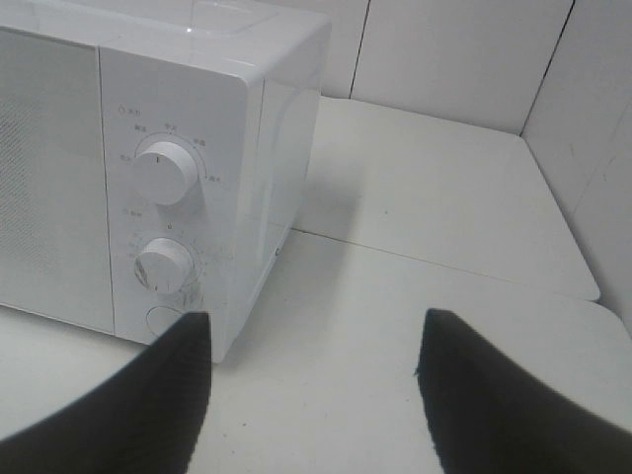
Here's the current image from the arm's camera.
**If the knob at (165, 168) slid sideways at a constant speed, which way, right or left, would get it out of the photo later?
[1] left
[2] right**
2

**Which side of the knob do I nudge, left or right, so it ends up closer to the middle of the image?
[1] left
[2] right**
1

